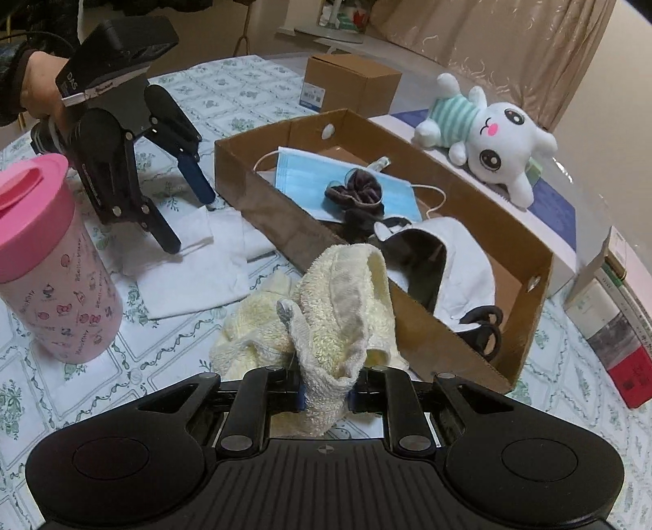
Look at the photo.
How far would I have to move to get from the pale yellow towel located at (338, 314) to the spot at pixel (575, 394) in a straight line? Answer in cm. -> roughly 33.2 cm
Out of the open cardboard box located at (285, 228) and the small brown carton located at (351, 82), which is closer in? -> the open cardboard box
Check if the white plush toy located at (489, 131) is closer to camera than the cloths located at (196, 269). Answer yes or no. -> no
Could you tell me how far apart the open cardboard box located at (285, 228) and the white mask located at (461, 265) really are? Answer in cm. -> roughly 15.7 cm
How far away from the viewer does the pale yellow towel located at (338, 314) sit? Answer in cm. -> roughly 11.8 cm
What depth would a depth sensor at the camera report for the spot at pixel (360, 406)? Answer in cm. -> roughly 9.1 cm
